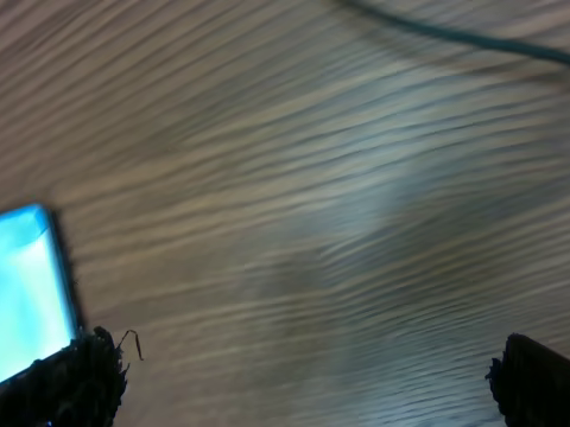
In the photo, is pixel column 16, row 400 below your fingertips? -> Yes.
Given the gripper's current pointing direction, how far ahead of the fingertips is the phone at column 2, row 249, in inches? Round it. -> 5in.
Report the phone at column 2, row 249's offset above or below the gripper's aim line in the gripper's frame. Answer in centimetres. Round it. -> 4cm down.
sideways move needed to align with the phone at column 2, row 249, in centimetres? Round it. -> 18cm to the left.
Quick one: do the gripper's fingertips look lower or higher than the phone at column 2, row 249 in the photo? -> Lower.
